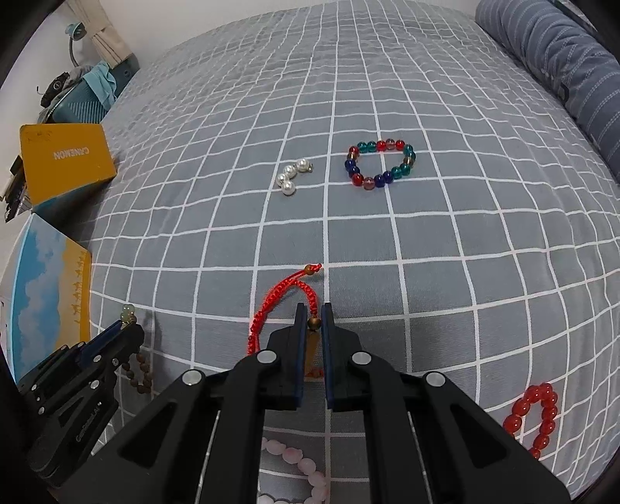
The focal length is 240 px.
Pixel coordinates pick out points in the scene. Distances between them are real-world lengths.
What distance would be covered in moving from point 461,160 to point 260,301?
21.6cm

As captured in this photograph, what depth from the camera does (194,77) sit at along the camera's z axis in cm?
45.4

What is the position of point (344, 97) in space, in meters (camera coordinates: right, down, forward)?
(0.037, -0.203, 0.264)

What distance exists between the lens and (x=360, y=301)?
0.147 m

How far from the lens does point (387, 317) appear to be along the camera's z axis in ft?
0.460

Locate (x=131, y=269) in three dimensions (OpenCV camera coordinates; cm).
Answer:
(-19.2, 1.7, 19.4)

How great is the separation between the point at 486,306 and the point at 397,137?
178 millimetres

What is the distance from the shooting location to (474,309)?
0.430 feet

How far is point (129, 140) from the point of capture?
37.0cm

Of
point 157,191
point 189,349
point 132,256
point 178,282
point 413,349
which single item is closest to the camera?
point 413,349

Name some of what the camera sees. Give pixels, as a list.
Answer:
- red cord bracelet (271, 306)

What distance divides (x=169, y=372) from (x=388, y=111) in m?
0.343

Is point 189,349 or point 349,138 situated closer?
point 189,349

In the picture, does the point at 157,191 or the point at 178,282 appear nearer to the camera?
the point at 178,282

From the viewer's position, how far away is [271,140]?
0.238 meters

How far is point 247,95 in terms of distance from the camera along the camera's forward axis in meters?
0.316

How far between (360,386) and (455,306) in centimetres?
10.5

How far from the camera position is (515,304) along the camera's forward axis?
0.408 feet
